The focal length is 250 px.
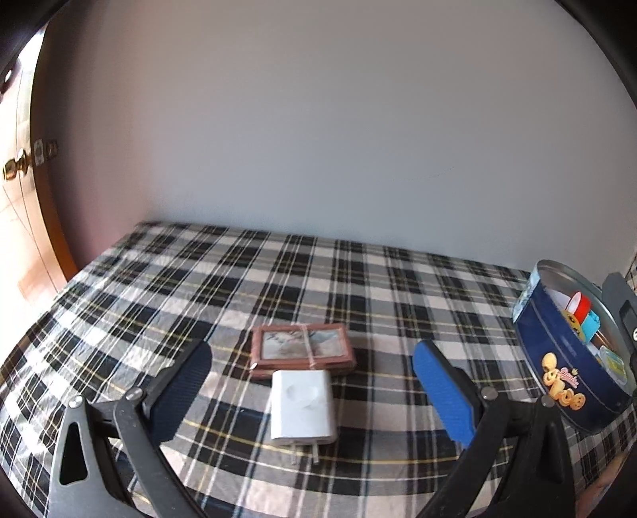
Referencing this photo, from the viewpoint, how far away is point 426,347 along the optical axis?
9.8 cm

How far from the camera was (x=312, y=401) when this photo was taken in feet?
0.41

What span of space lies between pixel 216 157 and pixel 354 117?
0.20m

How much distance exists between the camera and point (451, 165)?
0.897 ft

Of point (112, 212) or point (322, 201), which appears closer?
point (322, 201)

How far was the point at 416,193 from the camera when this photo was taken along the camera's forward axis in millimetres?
305

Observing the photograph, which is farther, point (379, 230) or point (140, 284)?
point (379, 230)

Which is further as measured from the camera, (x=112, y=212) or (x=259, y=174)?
(x=112, y=212)

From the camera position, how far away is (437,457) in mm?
112

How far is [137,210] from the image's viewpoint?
14.82 inches

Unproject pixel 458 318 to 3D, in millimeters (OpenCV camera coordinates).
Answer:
(160, 51, 228)

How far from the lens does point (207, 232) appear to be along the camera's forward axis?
0.35 metres

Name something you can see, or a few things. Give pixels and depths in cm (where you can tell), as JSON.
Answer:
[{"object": "brass knob", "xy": [15, 169]}, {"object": "black-and-white plaid cloth", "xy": [278, 279], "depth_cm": 26.7}, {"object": "white charger", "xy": [302, 404], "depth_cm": 12.4}, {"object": "round blue tin", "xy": [565, 375]}, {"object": "brown banded packet", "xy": [302, 351], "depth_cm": 16.9}, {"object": "plain pale wall", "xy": [318, 119], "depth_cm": 27.1}]

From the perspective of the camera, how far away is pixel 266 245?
32.7 cm

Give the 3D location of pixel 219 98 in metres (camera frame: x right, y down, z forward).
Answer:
(-0.131, -0.246, 0.263)

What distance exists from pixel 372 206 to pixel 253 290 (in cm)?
19.9

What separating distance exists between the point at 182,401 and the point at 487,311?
0.31 m

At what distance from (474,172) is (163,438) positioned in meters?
0.41
